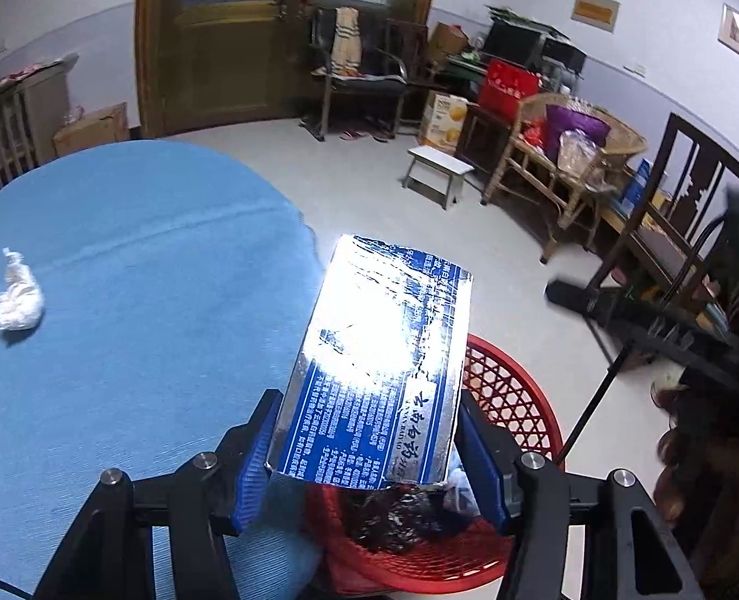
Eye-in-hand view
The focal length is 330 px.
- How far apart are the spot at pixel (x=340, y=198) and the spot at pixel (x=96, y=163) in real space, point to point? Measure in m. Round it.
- Approximately 1.25 m.
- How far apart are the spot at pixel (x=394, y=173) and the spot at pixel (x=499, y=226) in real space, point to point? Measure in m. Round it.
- Approximately 0.68 m.
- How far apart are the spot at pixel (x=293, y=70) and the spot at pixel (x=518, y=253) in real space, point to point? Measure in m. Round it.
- Approximately 2.12 m.
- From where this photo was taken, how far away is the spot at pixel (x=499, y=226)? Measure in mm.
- Approximately 1632 mm.
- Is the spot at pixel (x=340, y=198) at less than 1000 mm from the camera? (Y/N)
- N
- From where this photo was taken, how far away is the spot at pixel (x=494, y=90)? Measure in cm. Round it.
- About 155 cm.
